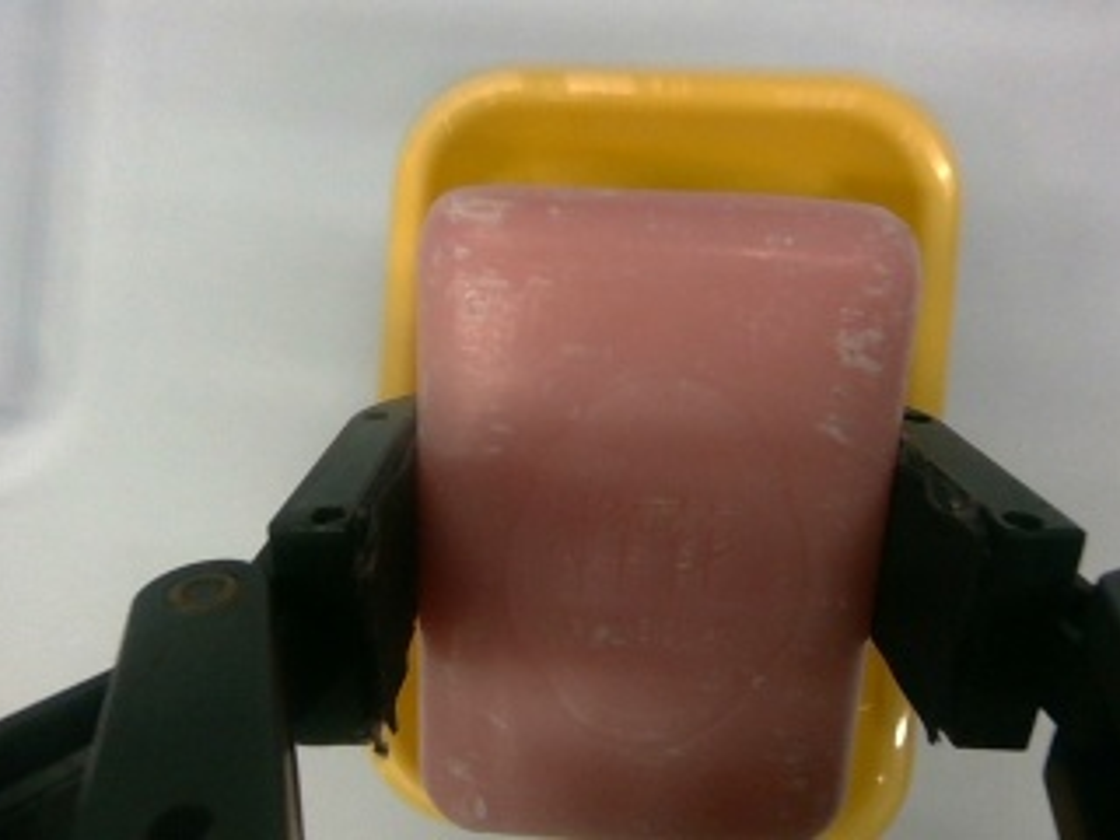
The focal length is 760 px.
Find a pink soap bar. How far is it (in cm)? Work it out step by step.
Location: (666, 330)
Opposite edges: (420, 507), (882, 523)
Span in pixels = sqrt((882 - 420)^2 + (523 - 507)^2) = 462 px
True span ≈ 5.0 cm
Distance = focal length * true span / span in pixels = 760 * 5.0 / 462 = 8.2 cm
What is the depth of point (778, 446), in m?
0.08
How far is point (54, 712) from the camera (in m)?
0.06
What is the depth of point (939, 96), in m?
0.15
